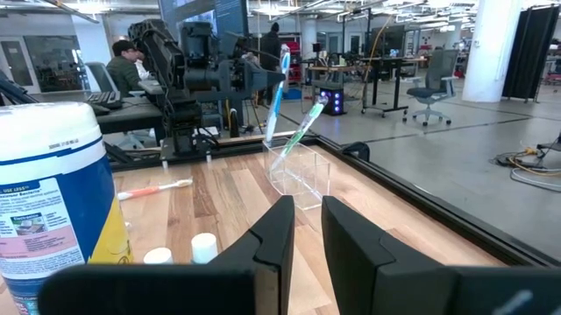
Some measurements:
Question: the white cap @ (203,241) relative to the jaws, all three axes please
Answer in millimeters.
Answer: Shift 82 mm to the left, 108 mm down and 121 mm forward.

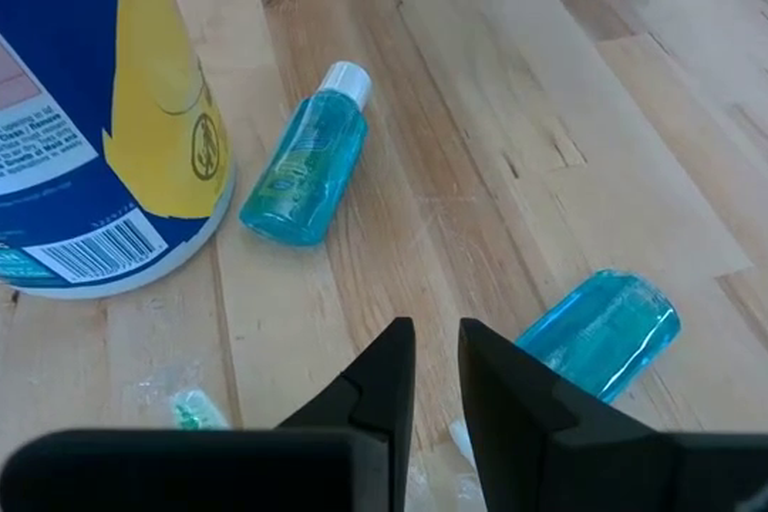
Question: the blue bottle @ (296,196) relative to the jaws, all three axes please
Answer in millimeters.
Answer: Shift 49 mm to the left, 14 mm up and 82 mm forward.

